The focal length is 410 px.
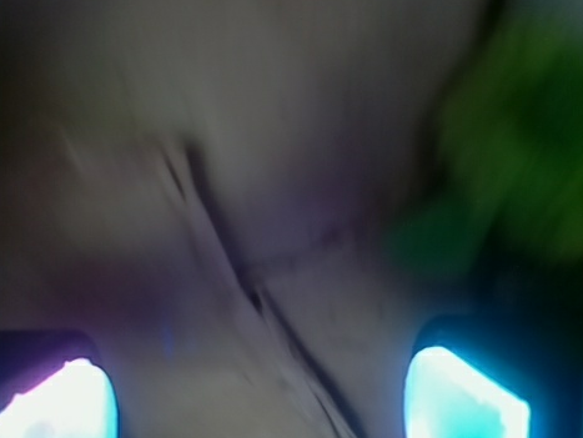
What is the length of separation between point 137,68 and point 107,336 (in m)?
0.06

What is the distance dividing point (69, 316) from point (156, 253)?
0.093 feet

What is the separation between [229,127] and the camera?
0.294 feet

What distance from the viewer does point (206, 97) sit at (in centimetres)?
8.7

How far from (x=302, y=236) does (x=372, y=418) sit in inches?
2.20

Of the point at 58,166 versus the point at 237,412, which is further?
the point at 237,412

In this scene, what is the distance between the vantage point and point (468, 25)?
0.287 feet

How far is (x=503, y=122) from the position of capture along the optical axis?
0.07 metres

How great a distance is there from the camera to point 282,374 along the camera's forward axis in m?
0.10

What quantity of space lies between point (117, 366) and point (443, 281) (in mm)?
83

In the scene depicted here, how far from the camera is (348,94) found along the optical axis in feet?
0.30

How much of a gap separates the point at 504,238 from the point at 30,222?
9.8 centimetres

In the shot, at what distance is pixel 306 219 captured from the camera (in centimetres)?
9.7

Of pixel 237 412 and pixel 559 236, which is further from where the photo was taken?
pixel 237 412

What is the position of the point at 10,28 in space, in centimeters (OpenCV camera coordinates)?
(-5.9, -4.1, 7.8)

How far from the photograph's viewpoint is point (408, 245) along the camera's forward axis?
0.09m

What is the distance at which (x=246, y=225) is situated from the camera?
3.77 inches

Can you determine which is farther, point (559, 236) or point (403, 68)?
point (403, 68)

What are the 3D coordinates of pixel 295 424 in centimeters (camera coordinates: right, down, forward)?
(0.1, 5.4, 10.9)

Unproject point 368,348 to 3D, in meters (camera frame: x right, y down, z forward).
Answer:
(0.020, 0.033, 0.108)
